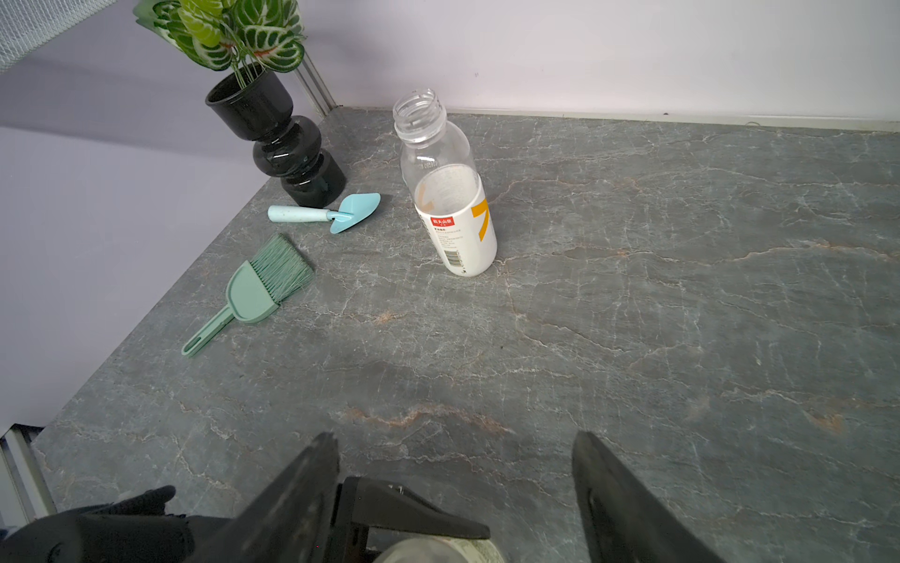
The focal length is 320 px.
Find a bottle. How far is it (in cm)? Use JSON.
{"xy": [442, 178], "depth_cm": 26.5}
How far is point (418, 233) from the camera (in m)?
0.431
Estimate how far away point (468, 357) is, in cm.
31.8
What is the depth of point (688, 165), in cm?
36.5
